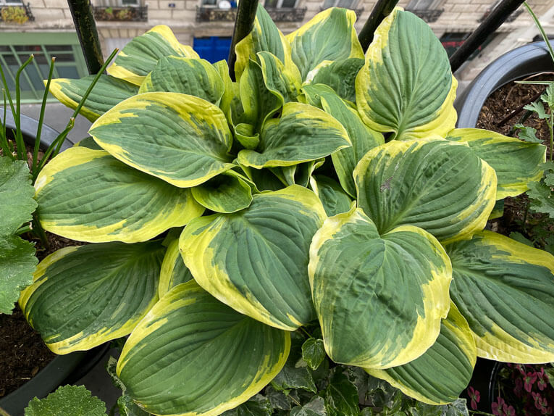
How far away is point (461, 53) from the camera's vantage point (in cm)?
81

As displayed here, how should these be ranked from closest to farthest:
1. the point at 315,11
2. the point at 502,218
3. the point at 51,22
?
the point at 502,218 → the point at 51,22 → the point at 315,11

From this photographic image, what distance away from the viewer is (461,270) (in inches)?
22.5

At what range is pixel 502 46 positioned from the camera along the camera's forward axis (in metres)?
2.69

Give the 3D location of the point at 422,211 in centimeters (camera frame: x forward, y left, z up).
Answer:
(55, -20, -1)

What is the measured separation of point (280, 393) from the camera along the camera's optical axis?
56 centimetres

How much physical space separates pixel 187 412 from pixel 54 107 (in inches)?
34.5

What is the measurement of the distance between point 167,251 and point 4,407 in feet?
0.97

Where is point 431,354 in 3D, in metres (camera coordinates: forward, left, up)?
(0.52, -0.20, -0.19)

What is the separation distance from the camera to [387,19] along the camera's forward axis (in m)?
0.64

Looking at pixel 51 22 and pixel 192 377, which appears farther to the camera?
pixel 51 22

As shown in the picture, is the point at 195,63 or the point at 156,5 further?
the point at 156,5

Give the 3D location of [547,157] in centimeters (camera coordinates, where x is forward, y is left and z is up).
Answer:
(87, -59, 11)

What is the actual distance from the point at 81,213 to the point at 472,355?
0.53 meters

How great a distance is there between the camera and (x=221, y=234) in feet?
1.69

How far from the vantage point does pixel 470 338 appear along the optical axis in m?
0.52

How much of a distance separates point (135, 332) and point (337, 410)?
0.95ft

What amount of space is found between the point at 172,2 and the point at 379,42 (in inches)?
54.9

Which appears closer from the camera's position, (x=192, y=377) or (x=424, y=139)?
(x=192, y=377)

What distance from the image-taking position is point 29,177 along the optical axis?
0.48 m

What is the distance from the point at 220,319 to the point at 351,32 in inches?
22.0

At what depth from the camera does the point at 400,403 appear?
0.57 m

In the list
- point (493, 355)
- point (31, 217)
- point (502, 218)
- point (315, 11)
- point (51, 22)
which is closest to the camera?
point (31, 217)
